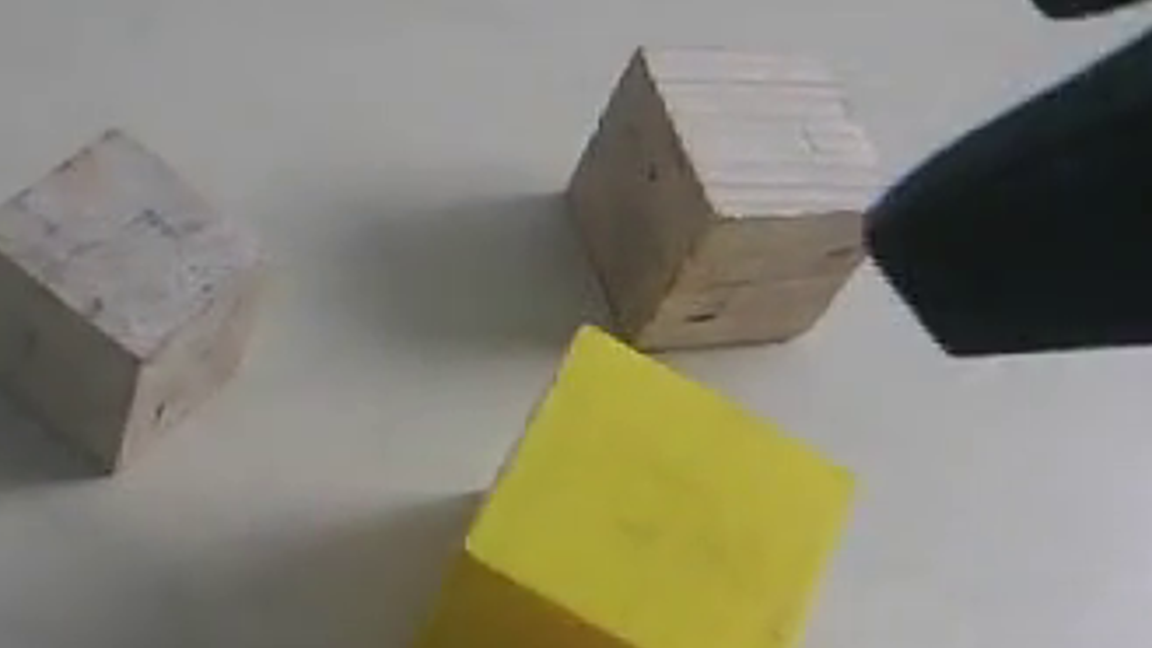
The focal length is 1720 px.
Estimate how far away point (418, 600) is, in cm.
34.9
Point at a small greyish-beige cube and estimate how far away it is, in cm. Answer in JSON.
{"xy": [106, 285], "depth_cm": 31.1}
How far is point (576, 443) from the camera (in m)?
0.30
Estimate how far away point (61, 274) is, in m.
0.31
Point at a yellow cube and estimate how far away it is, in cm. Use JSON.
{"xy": [614, 628], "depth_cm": 28.4}
